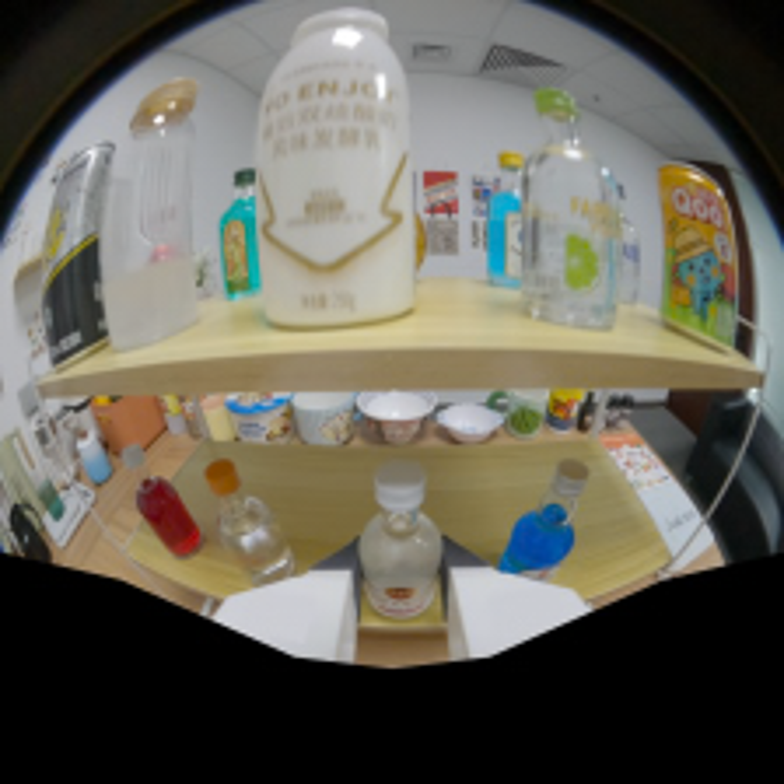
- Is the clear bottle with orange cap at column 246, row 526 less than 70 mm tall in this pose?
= No
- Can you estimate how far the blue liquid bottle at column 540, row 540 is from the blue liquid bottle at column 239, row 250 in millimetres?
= 254
